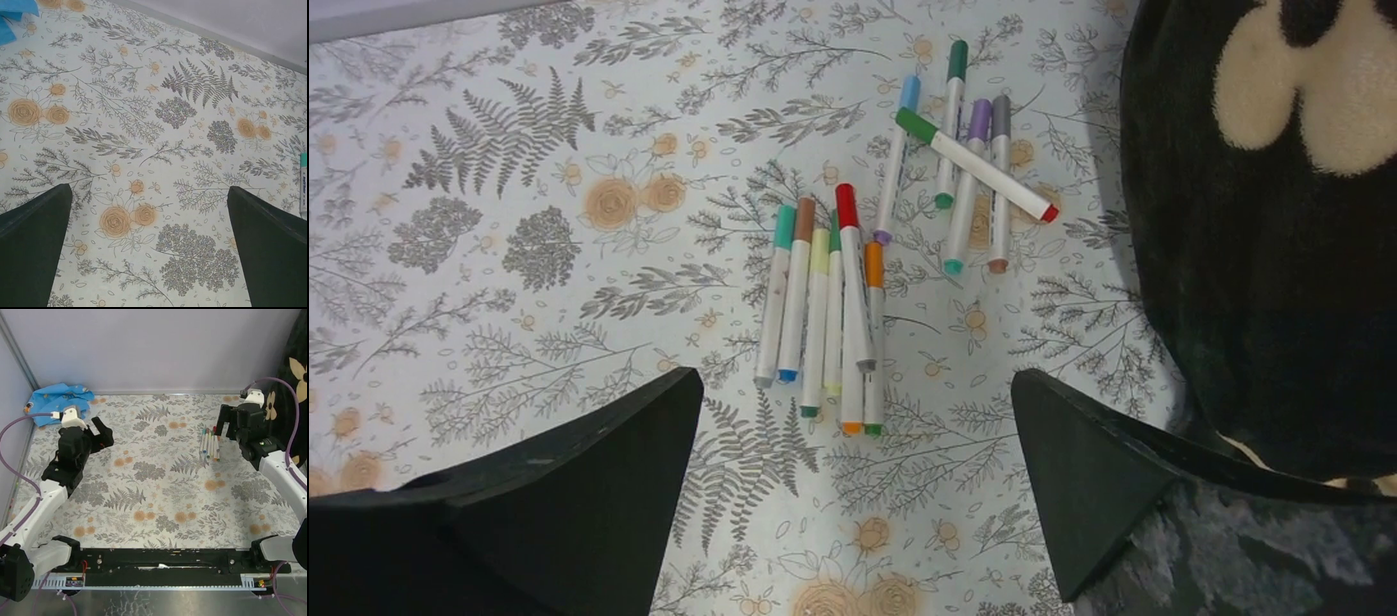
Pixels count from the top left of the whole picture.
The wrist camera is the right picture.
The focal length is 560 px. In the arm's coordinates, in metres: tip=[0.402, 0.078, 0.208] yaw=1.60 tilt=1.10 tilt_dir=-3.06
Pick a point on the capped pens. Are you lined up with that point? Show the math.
Capped pens: pixel (834, 308)
Where the gripper would land if lowered vertically: (893, 415)
Gap right in the image: about -0.035 m
Gap up in the image: about 0.067 m
Image right, in the arm's axes = (cos(yaw), sin(yaw)) = (cos(1.60), sin(1.60)) = (-0.029, 1.000)
Image up, in the arm's axes = (-sin(yaw), cos(yaw)) = (-1.000, -0.029)
Move = gap right * image right + gap up * image up = -0.035 * (-0.029, 1.000) + 0.067 * (-1.000, -0.029) = (-0.066, -0.037) m
Goal = tip + move = (0.402, 0.078) + (-0.066, -0.037) = (0.336, 0.041) m
Length of the move = sqrt((-0.066)^2 + (-0.037)^2) = 0.076 m
Lined up (within 0.02 m)? 0.076 >= 0.02, so no
